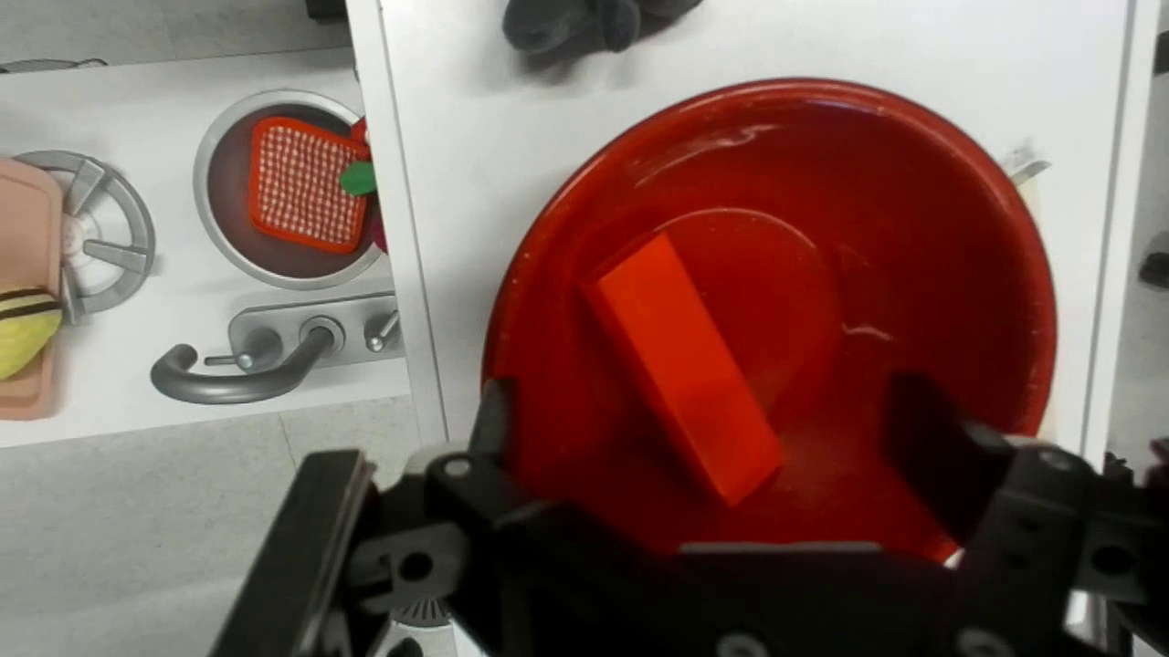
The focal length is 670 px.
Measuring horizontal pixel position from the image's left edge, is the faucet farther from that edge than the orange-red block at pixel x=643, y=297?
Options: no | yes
no
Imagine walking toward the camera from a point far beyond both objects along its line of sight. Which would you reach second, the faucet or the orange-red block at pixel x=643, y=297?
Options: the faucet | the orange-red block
the orange-red block
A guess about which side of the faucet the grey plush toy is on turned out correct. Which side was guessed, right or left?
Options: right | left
right
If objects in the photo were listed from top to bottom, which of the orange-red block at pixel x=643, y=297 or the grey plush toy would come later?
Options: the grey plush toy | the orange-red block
the orange-red block
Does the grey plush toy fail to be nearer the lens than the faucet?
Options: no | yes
no
